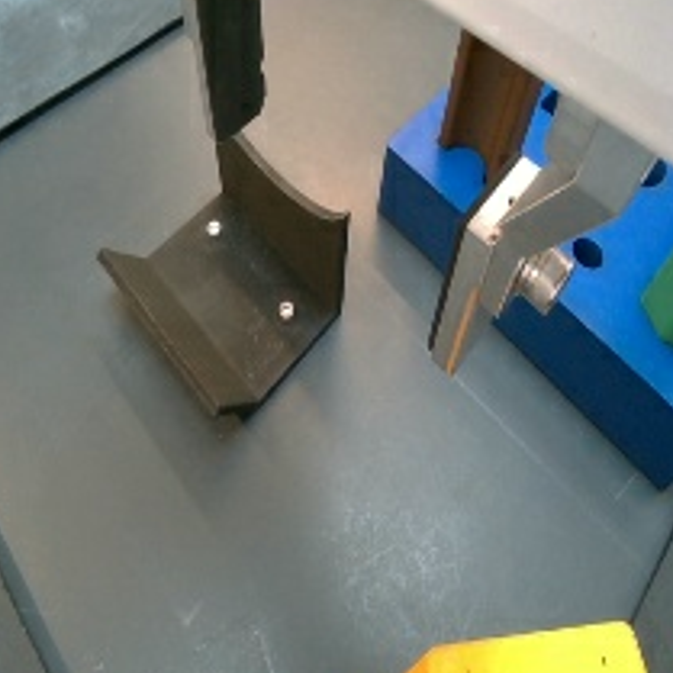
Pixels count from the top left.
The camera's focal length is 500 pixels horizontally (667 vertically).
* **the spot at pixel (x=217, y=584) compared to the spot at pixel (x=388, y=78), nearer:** The spot at pixel (x=217, y=584)
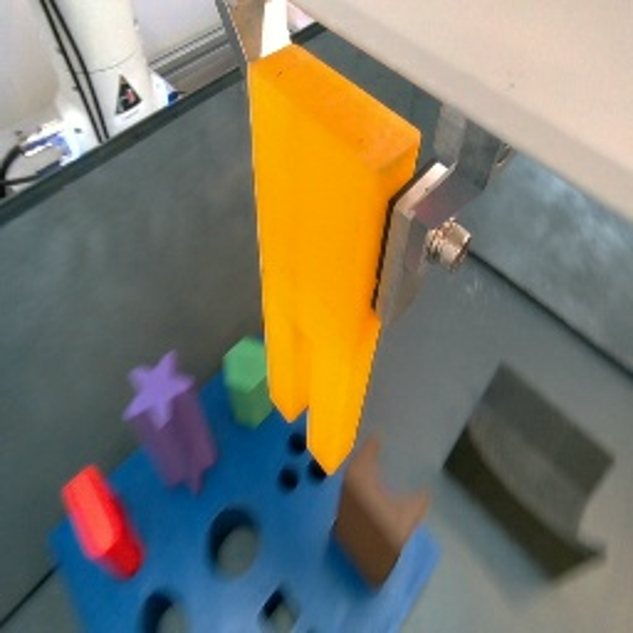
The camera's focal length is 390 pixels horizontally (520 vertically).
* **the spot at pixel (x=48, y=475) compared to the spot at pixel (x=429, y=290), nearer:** The spot at pixel (x=48, y=475)
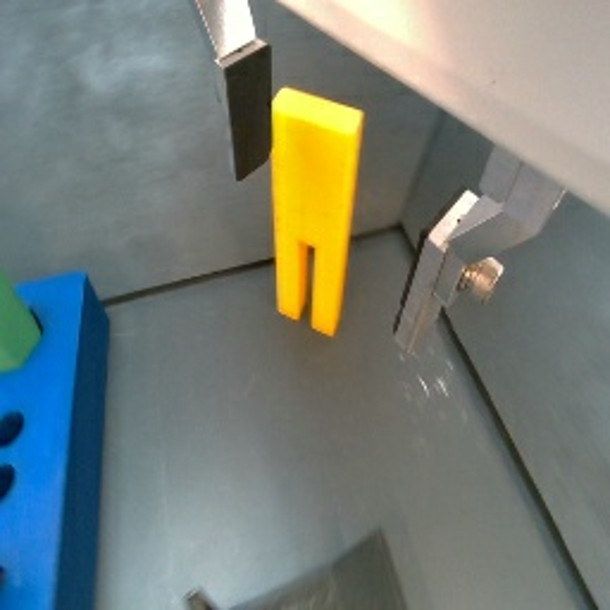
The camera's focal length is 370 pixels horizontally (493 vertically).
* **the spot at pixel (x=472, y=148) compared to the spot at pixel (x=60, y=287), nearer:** The spot at pixel (x=60, y=287)
